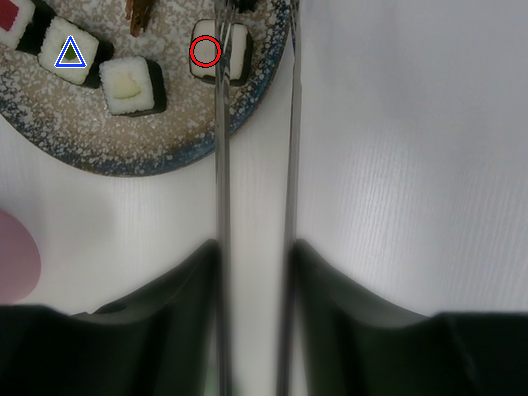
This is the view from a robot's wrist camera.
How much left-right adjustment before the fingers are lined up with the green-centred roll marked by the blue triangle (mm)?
Left 143 mm
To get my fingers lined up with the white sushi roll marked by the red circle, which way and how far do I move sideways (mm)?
Left 38 mm
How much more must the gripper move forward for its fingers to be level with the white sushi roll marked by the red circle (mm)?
147 mm
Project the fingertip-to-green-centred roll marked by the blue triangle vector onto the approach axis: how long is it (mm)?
163 mm
